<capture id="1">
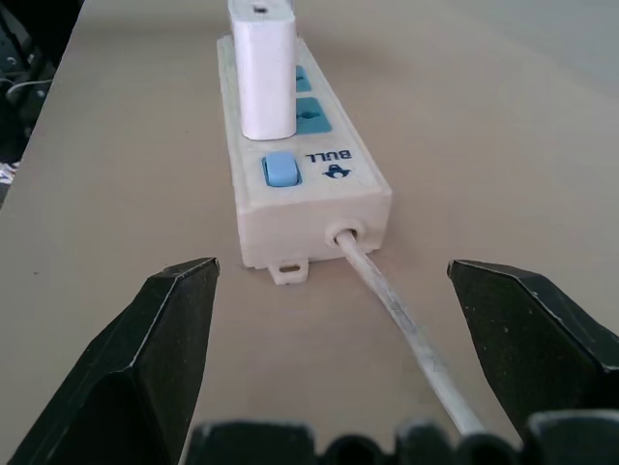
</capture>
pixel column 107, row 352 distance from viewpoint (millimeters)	59
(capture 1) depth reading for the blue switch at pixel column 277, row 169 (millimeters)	146
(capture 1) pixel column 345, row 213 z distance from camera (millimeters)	150
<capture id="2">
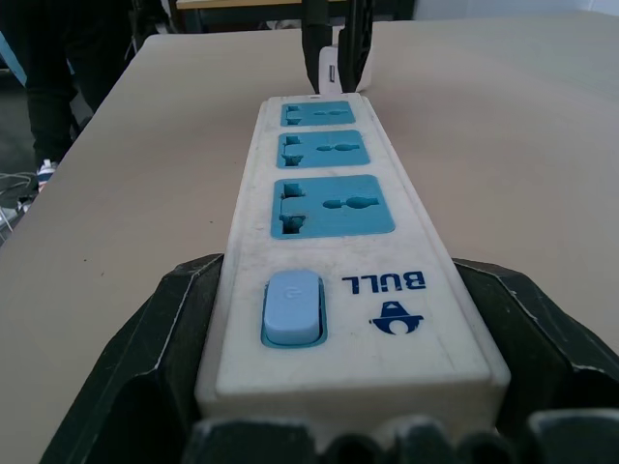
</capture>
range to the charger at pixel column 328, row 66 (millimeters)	240
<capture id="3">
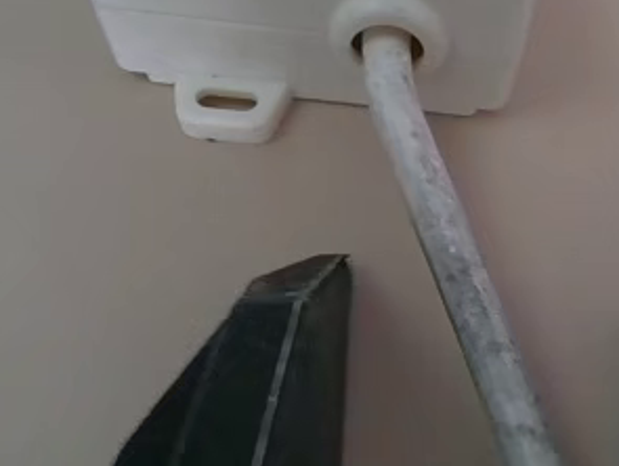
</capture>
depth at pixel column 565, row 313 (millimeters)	110
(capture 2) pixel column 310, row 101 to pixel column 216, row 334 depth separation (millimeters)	119
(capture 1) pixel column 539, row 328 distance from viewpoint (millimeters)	67
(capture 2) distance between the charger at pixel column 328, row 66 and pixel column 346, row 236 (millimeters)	179
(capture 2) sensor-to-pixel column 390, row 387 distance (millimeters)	64
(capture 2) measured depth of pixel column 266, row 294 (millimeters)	77
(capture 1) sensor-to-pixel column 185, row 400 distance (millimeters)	73
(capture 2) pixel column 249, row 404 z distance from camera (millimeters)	64
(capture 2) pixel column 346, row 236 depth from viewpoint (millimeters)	96
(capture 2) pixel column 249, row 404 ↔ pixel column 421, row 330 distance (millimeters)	33
